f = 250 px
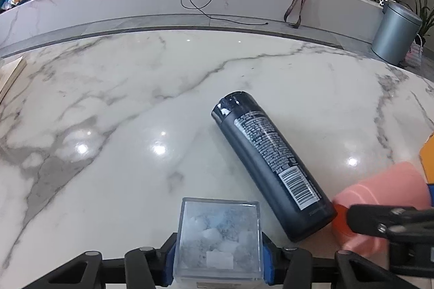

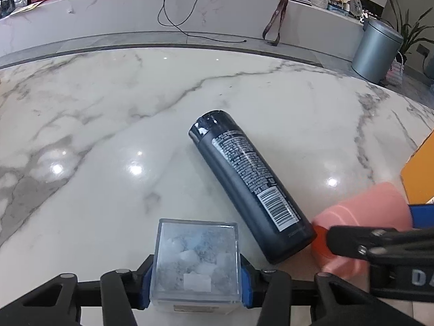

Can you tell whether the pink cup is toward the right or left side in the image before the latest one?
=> right
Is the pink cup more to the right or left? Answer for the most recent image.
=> right
